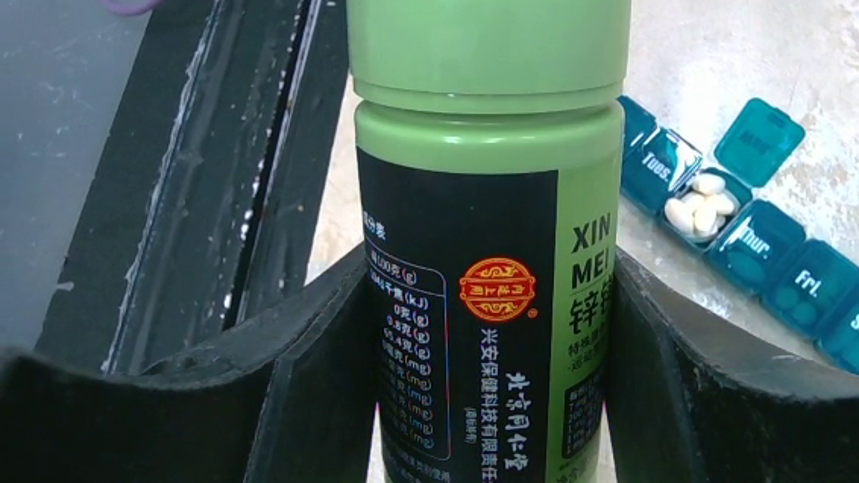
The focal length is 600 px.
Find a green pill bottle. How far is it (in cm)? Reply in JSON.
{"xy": [490, 116], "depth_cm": 8.9}
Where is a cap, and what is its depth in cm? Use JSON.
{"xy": [436, 47], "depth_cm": 8.6}
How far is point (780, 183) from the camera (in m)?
0.302
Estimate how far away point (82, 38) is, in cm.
40.7
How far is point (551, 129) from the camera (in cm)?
9.1
